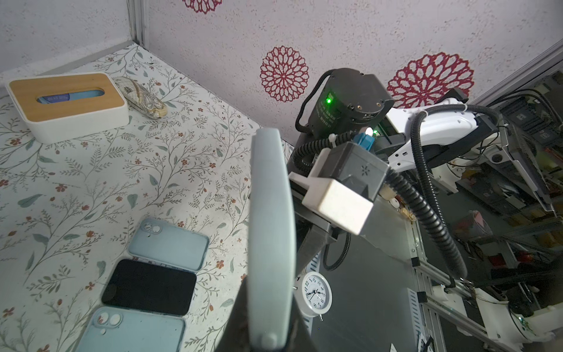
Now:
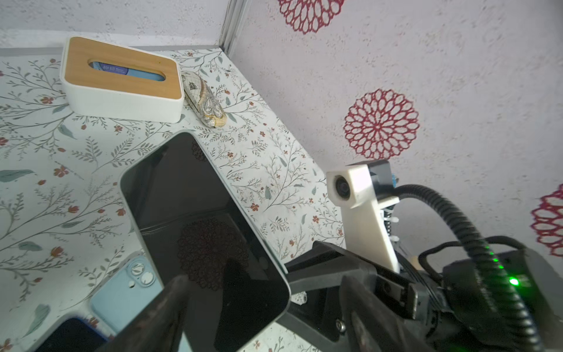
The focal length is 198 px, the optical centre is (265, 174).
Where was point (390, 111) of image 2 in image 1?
[287, 62]
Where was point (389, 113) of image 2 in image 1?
[287, 63]
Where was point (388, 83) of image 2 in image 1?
[279, 41]
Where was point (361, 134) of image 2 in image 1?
[275, 85]
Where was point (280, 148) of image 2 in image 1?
[219, 116]
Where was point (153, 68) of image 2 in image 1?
[89, 86]
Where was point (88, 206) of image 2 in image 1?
[94, 202]
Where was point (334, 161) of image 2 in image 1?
[264, 112]
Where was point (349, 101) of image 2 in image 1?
[258, 62]
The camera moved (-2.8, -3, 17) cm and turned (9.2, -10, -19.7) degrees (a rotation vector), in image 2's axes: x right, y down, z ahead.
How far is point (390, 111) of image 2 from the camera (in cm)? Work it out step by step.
Match in image 1: (287, 62)
Lens distortion: small, but non-square pixels can throw off triangulation
Estimated depth ≈ 48.4 cm
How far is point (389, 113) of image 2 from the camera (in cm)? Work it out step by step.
Match in image 1: (287, 63)
Lens distortion: small, but non-square pixels can throw off triangulation
Estimated depth ≈ 48.7 cm
